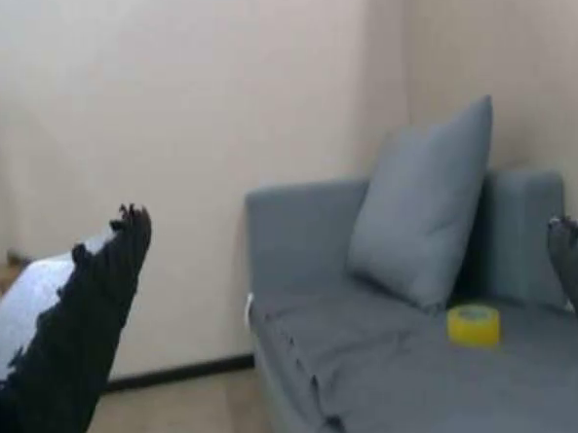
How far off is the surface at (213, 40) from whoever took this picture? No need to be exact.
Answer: Depth: 1.98m.
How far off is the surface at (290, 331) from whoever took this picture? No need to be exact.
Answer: Depth: 1.23m.
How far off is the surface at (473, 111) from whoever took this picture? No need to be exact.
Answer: Depth: 1.35m.
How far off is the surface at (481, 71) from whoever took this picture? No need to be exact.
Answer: Depth: 1.60m.
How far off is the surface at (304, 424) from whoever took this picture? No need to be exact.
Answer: Depth: 0.84m.
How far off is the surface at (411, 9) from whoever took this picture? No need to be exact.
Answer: Depth: 2.05m.
